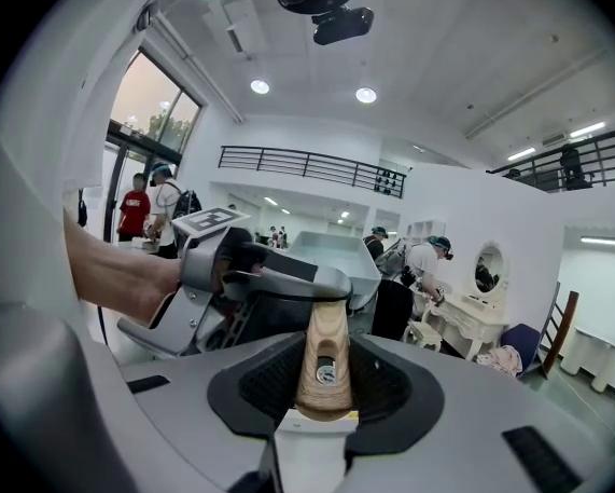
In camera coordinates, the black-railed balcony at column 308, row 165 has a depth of 460 centimetres.
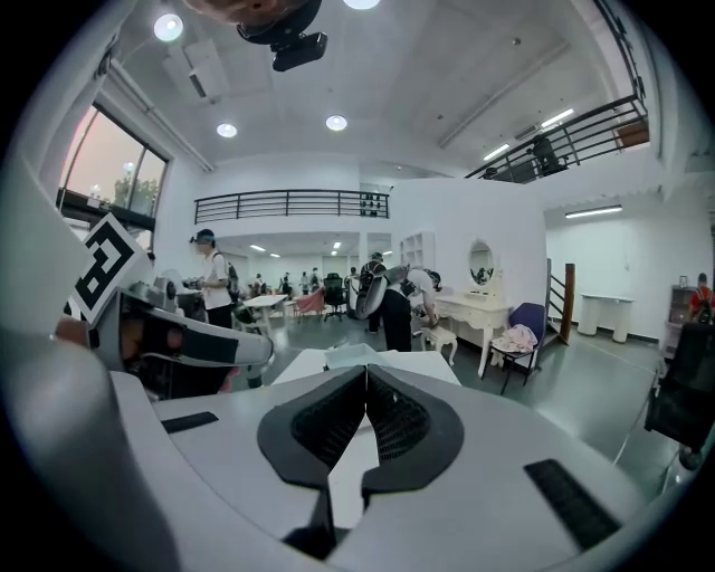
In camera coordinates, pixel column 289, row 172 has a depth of 431 centimetres.
